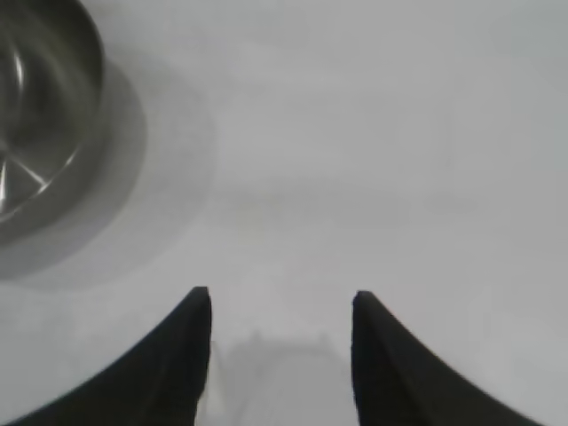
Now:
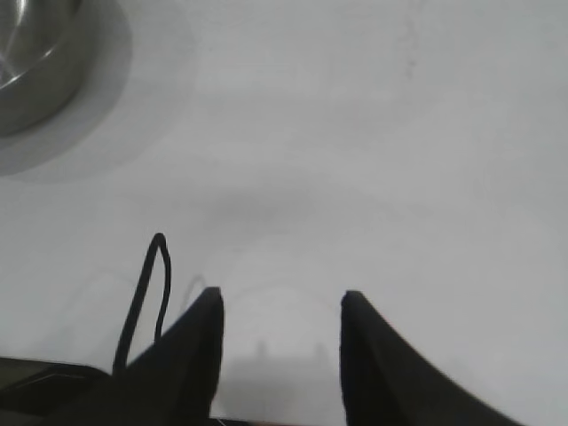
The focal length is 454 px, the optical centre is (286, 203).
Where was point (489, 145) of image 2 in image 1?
[530, 270]
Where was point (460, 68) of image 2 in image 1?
[495, 175]
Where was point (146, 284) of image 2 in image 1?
out of view
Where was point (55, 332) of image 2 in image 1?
out of view
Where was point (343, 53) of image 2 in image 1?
[367, 157]
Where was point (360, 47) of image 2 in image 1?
[385, 149]
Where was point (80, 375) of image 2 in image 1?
out of view
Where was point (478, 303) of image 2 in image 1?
out of view
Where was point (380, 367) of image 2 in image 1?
on the gripper
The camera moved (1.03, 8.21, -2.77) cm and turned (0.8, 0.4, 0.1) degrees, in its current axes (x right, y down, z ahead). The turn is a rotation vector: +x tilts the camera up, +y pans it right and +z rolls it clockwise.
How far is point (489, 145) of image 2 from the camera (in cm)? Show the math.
Same point in image 1: (530, 270)
Lens distortion: small
Corrected for the turn = (530, 270) rotated by (-0.8, -0.4, -0.1) degrees = (527, 276)
Disparity in y = 276 - 145 = 131 px
Pixels from centre = 276 - 203 = 73 px
Depth = (focal length * move down - pixels from centre * move ahead) / disparity = (454 * 8.21 - 73 * (-2.77)) / 131 = (3727.34 - (-202.21)) / 131 = 3929.55 / 131 = 30.0 cm
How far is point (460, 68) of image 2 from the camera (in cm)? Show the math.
Same point in image 1: (495, 175)
Lens distortion: small
Corrected for the turn = (495, 175) rotated by (-0.8, -0.4, -0.1) degrees = (491, 181)
Disparity in y = 181 - 68 = 113 px
Pixels from centre = 181 - 203 = -22 px
Depth = (focal length * move down - pixels from centre * move ahead) / disparity = (454 * 8.21 - (-22) * (-2.77)) / 113 = (3727.34 - 60.94) / 113 = 3666.4 / 113 = 32.4 cm
